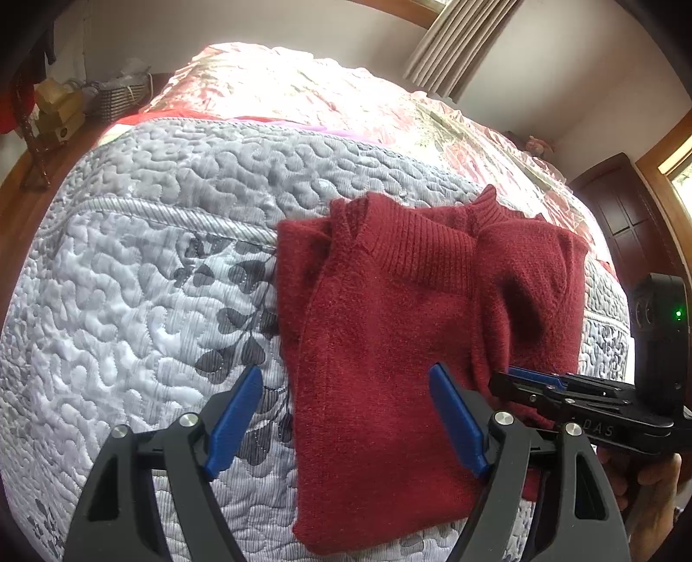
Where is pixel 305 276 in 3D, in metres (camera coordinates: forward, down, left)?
(0.189, -0.004, 0.029)

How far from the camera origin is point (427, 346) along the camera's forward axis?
19.5 centimetres

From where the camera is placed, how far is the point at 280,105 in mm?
614

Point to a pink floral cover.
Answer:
(303, 87)

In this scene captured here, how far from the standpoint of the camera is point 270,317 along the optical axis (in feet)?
0.627

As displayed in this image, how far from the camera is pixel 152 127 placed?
217 millimetres

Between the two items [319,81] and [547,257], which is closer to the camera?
[547,257]

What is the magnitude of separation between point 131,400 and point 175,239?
127mm

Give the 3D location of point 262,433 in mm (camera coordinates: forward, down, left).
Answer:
(152, 103, 57)

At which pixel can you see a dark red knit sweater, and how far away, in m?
(390, 325), 0.195 m

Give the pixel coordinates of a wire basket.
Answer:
(121, 93)

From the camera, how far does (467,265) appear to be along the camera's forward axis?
0.748ft

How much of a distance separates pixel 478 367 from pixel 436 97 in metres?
1.609

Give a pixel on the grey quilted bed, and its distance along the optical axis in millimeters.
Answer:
(152, 260), 168 millimeters

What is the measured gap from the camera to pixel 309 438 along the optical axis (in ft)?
0.466

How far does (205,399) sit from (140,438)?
3.80 inches

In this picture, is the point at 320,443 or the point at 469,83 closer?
the point at 320,443

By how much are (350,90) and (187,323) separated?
92.7 centimetres

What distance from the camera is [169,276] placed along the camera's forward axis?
0.170 metres

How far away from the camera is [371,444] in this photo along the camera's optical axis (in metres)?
0.153

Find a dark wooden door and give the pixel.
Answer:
(623,208)

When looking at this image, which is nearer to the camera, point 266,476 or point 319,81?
point 266,476
